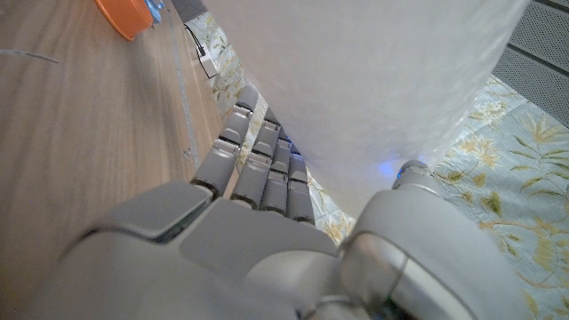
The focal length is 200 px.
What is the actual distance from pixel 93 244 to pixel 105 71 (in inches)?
8.72

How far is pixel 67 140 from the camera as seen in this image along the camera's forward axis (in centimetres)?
12.6

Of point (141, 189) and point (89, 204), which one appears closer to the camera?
point (89, 204)

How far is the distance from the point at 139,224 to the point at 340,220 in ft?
1.608

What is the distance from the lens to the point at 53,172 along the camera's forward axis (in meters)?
0.110

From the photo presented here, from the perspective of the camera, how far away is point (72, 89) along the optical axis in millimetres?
146

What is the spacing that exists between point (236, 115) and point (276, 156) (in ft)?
0.118

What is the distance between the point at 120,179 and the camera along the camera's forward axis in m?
0.154

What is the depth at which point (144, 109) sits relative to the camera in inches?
9.23

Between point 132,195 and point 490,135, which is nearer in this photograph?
point 132,195

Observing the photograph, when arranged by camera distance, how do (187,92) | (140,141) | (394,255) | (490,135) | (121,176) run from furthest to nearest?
(490,135) → (187,92) → (140,141) → (121,176) → (394,255)

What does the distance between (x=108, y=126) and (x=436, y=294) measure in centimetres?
22.8

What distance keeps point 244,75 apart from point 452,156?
2.353 ft

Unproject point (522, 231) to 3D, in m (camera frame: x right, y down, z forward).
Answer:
(0.528, 0.134, 0.446)

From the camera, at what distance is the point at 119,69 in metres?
0.219

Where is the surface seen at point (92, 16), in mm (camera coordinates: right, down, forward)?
(-209, -150, 212)

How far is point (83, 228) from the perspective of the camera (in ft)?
0.369

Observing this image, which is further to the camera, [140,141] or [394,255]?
[140,141]

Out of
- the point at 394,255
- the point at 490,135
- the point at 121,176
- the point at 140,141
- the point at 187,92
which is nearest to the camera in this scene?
the point at 394,255

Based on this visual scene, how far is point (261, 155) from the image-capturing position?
0.387 ft

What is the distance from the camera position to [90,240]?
1.94 inches

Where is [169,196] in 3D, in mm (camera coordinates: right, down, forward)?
(-39, 9, 65)

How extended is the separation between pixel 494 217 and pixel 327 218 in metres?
0.385
